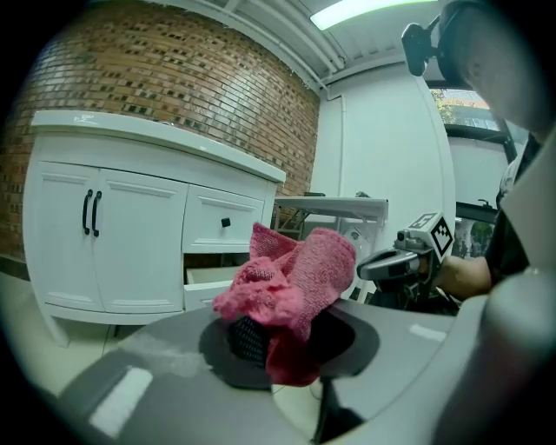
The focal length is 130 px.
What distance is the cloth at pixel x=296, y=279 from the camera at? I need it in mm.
70 mm.

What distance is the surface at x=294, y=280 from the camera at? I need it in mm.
70 mm.

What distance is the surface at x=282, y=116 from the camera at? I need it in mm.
1106 mm.

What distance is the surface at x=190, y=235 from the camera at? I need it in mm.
379 mm.

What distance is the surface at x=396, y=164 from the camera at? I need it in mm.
893 mm.

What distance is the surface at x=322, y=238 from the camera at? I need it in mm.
81 mm.

